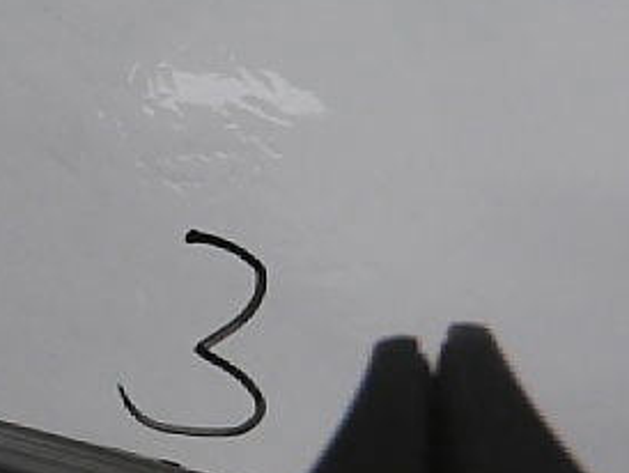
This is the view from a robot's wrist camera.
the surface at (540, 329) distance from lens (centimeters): 40
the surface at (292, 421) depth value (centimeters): 44
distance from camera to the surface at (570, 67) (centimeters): 39
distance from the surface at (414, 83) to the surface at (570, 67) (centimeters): 6
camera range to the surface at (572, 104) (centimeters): 39
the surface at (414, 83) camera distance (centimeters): 41
